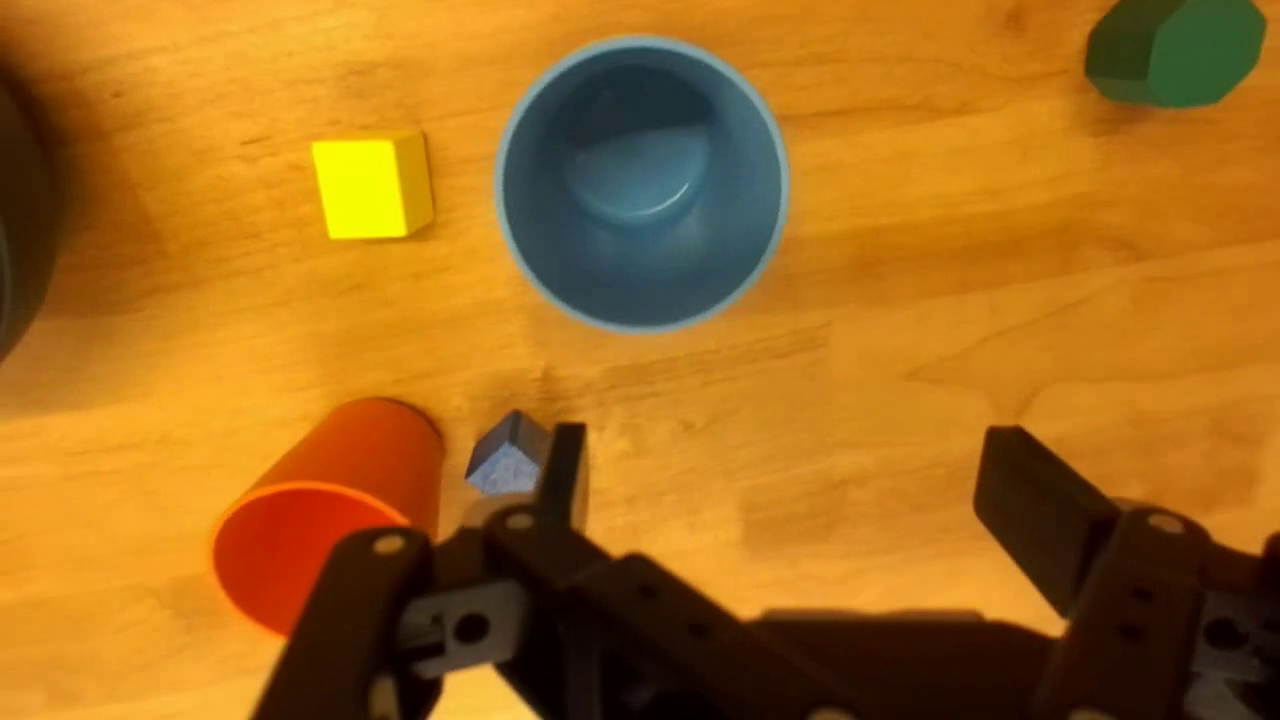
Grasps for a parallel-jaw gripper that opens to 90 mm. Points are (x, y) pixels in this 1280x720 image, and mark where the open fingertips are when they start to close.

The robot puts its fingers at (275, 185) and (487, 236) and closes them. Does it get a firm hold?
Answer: No

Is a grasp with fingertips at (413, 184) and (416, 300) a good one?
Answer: No

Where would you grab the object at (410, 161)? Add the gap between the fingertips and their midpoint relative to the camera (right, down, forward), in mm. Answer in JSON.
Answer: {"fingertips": [[309, 177], [452, 177]], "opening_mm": 53, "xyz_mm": [-99, -71, 278]}

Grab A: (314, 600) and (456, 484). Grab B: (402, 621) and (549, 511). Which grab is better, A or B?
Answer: A

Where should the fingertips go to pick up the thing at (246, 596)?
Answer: [[196, 462], [347, 594]]

